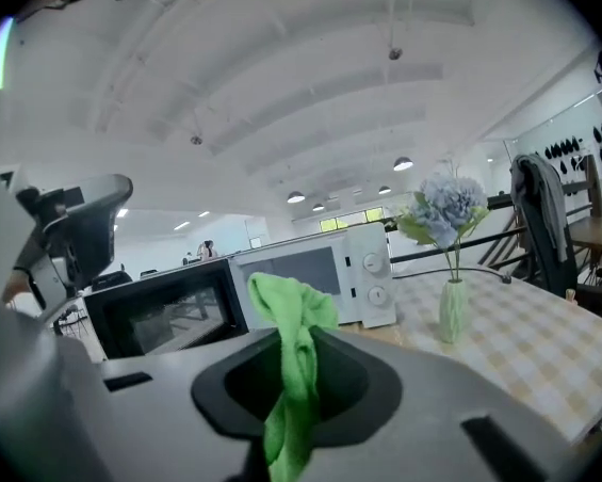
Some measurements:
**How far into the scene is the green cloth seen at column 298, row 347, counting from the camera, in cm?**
9 centimeters.

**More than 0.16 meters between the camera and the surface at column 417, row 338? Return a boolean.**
True

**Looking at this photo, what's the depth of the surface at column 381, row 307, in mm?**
320 millimeters.

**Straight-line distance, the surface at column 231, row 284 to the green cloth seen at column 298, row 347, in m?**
0.38 meters.

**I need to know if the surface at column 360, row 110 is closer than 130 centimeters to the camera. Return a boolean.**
False

